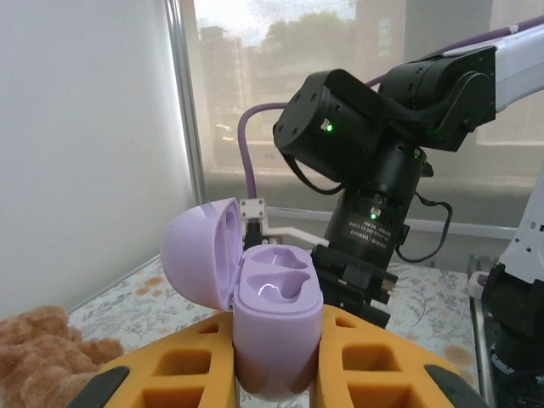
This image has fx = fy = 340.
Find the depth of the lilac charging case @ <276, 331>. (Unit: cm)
6.6
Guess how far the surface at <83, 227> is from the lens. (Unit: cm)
73.3
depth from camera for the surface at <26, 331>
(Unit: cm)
48.1
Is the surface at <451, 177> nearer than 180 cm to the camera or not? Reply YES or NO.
YES.
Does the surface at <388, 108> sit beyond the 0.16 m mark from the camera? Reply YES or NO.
YES.
